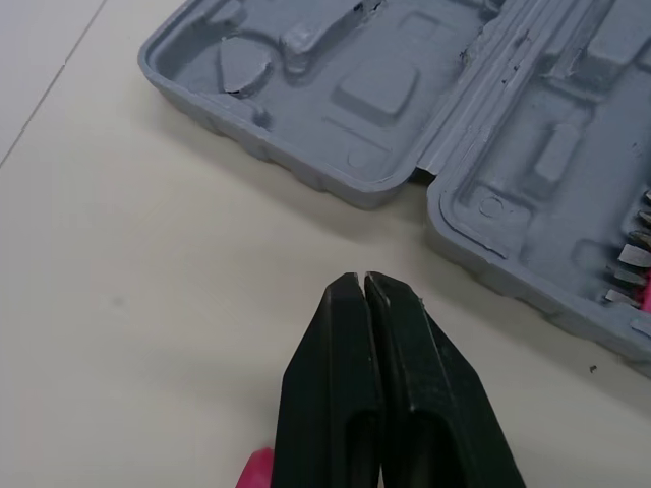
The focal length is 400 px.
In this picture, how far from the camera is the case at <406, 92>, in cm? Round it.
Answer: It's 16 cm away.
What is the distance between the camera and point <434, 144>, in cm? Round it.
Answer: About 14 cm from the camera.
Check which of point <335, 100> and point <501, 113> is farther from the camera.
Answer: Point <335, 100> is further away.
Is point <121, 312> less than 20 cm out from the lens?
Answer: Yes.
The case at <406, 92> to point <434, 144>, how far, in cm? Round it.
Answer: It's about 3 cm.
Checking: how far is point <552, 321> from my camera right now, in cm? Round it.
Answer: 13 cm or so.
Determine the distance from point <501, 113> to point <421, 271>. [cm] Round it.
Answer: It's about 6 cm.
